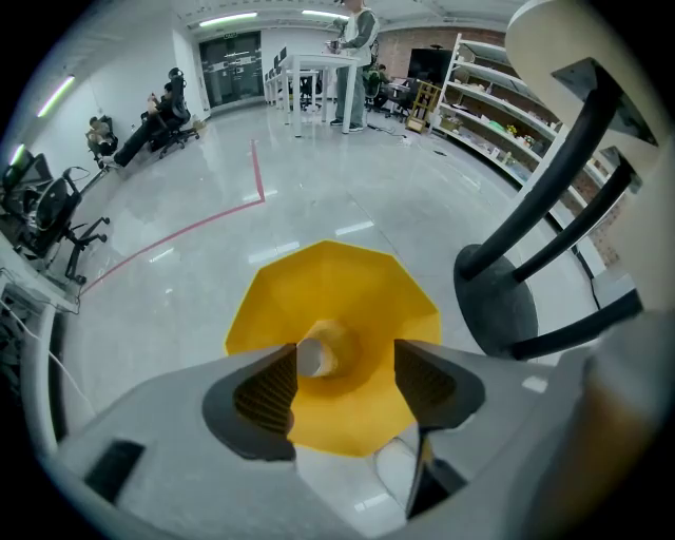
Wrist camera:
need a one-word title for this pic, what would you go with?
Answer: Reaching
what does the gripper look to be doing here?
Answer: Reaching toward a yellow funnel-shaped object
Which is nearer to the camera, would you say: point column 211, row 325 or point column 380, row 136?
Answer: point column 211, row 325
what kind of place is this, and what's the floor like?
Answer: It's an indoor office or lab space with a shiny, light grey floor.
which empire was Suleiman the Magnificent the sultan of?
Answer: The Ottoman Empire
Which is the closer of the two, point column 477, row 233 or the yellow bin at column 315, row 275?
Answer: yellow bin at column 315, row 275
